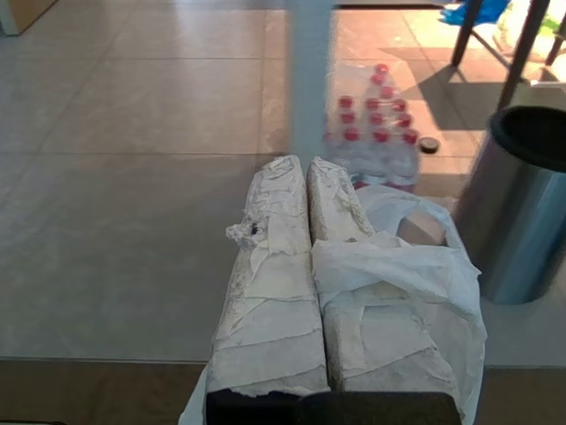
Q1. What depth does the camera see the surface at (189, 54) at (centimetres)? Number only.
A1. 174.4

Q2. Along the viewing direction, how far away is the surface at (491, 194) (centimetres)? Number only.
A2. 81.8

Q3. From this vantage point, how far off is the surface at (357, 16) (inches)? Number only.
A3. 81.0

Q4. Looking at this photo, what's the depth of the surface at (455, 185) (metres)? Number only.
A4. 1.186

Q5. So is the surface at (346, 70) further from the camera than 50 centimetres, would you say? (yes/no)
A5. Yes.

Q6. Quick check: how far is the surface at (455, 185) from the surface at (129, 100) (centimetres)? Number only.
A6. 102.0

